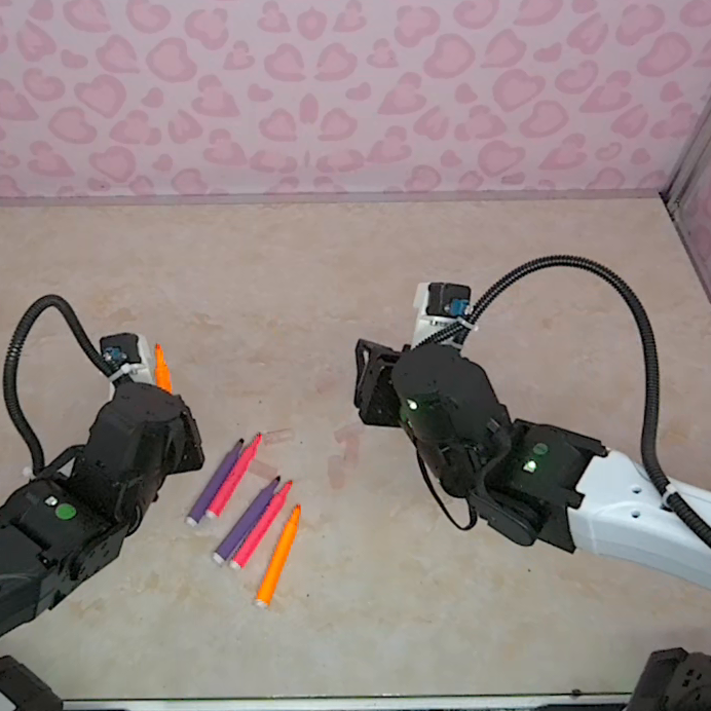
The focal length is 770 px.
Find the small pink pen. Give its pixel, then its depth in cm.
(228, 488), 91.8 cm
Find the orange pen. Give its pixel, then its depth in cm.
(285, 539), 87.9 cm
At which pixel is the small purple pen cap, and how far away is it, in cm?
(203, 504), 90.5 cm
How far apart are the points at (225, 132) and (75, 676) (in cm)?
74.3
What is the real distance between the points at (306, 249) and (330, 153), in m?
0.160
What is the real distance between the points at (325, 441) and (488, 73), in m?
0.566
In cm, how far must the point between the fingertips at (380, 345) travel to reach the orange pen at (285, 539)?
26.1
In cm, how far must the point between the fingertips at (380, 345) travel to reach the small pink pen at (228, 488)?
27.2
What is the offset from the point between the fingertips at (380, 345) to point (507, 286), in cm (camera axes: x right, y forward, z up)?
8.9, -13.8, 6.6
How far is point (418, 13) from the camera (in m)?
1.030
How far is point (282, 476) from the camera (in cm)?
93.3
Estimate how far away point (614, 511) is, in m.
0.525
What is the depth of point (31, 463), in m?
0.640
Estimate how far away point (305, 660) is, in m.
0.810
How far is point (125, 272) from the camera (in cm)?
114.4
